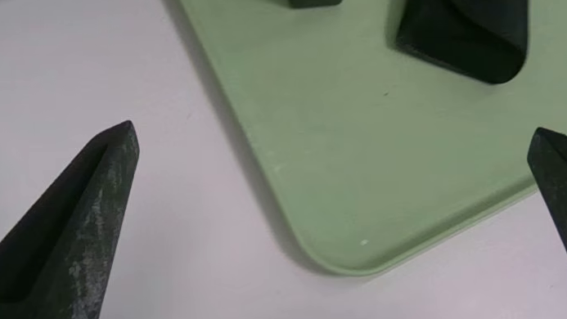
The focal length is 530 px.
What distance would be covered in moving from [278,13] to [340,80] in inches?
2.18

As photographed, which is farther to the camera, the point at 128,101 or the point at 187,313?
the point at 128,101

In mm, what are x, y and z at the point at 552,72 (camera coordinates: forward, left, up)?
(327, -169, 55)

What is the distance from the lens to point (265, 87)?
29.9cm

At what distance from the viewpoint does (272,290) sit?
0.884ft

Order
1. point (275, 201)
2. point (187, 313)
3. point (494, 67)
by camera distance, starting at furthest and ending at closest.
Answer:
point (494, 67) → point (275, 201) → point (187, 313)

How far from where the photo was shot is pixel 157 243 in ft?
0.88

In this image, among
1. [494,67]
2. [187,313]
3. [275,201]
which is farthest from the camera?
[494,67]

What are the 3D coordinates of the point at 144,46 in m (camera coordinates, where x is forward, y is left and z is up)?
(0.299, 0.079, 0.064)

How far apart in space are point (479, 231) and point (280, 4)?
175mm

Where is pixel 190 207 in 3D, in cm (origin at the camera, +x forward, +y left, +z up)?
(27.7, 4.9, -2.5)

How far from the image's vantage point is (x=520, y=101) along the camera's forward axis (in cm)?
31.8

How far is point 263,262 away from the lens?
0.27 meters

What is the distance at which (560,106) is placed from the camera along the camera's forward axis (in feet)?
1.05

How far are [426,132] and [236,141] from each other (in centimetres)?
10.9

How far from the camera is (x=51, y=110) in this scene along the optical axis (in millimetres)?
282

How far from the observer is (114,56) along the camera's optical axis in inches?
11.63

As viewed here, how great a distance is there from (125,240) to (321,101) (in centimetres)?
13.0

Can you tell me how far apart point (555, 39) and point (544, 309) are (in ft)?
0.56

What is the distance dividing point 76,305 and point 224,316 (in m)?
0.18

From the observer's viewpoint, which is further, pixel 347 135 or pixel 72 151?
pixel 347 135

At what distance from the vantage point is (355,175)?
291 mm
